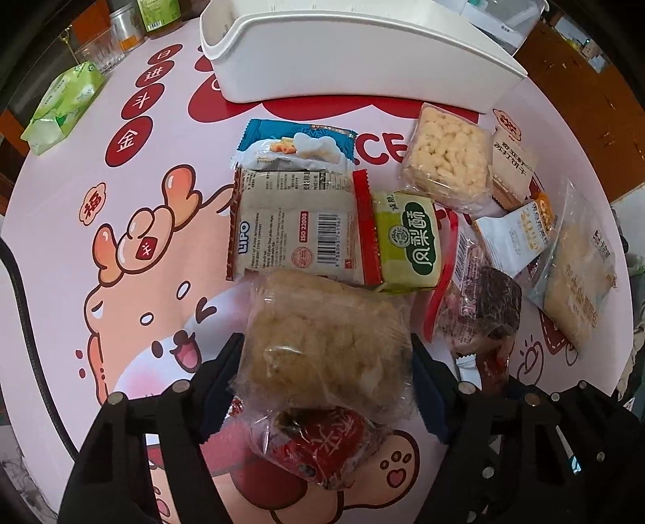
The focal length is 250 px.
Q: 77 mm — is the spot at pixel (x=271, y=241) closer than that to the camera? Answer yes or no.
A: no
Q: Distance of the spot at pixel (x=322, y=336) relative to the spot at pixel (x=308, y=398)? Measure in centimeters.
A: 2.6 cm
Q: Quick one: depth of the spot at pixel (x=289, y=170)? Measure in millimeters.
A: 132 mm
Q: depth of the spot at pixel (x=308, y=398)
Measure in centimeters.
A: 8.8 cm
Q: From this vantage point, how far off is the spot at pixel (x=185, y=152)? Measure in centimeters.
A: 15.2 cm
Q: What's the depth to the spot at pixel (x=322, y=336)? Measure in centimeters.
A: 9.4 cm
